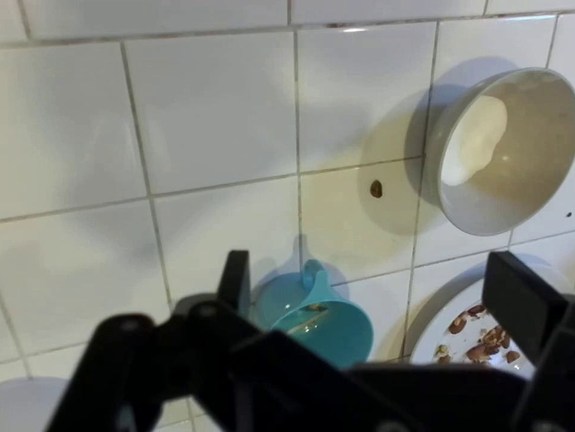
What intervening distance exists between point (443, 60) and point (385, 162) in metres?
0.088

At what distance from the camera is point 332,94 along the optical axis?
0.322 meters

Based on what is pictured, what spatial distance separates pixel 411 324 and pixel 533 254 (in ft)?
0.493

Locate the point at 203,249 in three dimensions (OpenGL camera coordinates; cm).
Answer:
(-6.5, -2.6, -33.9)

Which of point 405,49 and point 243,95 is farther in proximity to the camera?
point 405,49

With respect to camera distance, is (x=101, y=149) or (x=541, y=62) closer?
(x=101, y=149)

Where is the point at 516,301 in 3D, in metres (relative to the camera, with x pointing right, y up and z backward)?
(0.072, -0.027, -0.139)

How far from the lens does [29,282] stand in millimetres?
307

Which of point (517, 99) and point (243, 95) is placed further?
point (517, 99)

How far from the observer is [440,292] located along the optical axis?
44.2cm

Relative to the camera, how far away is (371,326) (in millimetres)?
339

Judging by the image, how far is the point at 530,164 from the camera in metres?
0.361

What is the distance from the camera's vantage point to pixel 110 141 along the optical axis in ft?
0.940

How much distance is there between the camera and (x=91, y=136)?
0.923 ft

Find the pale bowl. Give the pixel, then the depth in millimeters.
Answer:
(528, 156), 361 millimeters

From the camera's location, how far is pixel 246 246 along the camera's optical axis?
35.0 centimetres

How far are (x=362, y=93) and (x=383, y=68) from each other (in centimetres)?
2.3

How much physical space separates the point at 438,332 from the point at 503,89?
238 millimetres
